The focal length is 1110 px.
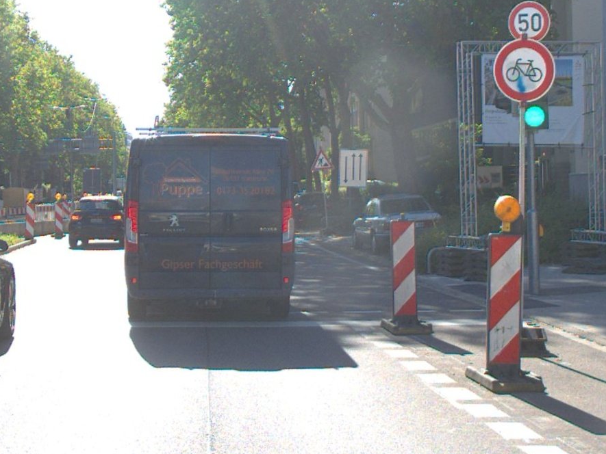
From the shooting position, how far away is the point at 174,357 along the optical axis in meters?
10.2

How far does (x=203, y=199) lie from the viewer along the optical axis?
41.2 feet

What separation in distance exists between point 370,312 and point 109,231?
18.1 m

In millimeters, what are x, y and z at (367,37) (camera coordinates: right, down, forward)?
(2300, -6531, 39934)

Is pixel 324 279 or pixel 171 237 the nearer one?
pixel 171 237

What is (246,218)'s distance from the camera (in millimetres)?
12583

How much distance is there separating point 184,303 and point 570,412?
6.36 meters

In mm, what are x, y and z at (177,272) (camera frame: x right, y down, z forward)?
(-1438, 496, 12582)

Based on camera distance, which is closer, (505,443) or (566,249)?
(505,443)

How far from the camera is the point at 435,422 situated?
7.52 metres

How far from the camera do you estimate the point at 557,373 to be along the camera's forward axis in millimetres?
9489

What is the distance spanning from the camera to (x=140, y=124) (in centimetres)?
1272

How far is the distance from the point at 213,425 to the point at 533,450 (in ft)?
6.66

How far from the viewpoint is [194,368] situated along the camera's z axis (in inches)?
376

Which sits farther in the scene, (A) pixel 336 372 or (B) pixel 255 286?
(B) pixel 255 286

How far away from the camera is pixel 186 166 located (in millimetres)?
12547

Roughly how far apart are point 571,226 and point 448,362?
13307 mm

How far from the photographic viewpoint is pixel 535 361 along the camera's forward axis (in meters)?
10.3

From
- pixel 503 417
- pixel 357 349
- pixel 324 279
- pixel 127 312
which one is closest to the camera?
pixel 503 417

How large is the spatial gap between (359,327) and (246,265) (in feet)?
4.71

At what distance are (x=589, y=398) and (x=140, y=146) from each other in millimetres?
6032

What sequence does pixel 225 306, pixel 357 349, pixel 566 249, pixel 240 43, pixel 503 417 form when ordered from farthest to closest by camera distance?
pixel 240 43, pixel 566 249, pixel 225 306, pixel 357 349, pixel 503 417

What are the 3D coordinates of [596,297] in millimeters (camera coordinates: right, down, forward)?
(3940, 903, 15292)
